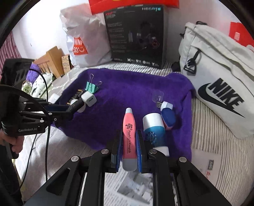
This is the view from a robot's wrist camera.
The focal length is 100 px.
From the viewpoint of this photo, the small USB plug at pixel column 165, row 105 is 188 millimetres away.
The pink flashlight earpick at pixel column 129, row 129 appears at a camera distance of 118 millimetres.
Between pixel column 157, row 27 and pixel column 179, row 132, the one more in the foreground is pixel column 179, row 132.
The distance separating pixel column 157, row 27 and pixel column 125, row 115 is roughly 272 millimetres.
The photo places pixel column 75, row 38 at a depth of 254 millimetres.
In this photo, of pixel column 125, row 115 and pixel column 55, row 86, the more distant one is pixel column 55, row 86.
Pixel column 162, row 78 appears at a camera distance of 230 millimetres.
